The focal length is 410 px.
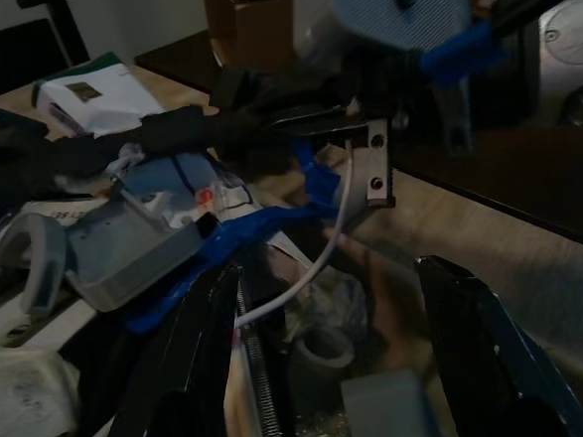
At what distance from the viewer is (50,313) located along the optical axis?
0.131 m

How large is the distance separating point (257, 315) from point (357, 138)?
0.103 meters

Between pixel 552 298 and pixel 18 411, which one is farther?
pixel 552 298

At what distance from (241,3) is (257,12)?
17mm

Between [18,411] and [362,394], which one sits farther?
[362,394]

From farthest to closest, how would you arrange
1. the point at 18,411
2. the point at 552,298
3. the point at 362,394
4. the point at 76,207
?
the point at 552,298
the point at 76,207
the point at 362,394
the point at 18,411

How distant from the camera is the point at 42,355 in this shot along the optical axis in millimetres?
115

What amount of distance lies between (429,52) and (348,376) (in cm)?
14.3

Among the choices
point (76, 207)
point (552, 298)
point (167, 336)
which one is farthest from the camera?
point (552, 298)

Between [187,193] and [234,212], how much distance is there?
1.10 inches

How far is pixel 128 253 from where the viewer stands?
15.0cm

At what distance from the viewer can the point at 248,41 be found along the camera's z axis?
1.307 feet

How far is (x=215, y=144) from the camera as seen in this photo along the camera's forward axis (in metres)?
0.226

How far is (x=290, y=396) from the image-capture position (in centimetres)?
17.1

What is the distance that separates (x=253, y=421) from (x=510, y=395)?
0.289 feet

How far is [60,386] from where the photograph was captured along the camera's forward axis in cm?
10.9

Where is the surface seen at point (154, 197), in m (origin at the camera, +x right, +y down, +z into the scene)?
(-0.069, -0.011, 0.201)

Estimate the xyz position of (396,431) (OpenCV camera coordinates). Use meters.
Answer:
(0.030, 0.061, 0.115)

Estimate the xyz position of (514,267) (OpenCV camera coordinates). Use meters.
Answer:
(0.145, 0.032, 0.259)

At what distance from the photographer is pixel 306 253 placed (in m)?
0.217

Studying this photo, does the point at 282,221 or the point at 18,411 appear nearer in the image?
the point at 18,411

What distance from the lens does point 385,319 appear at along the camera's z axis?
20.6cm

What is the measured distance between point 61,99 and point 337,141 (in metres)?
0.155
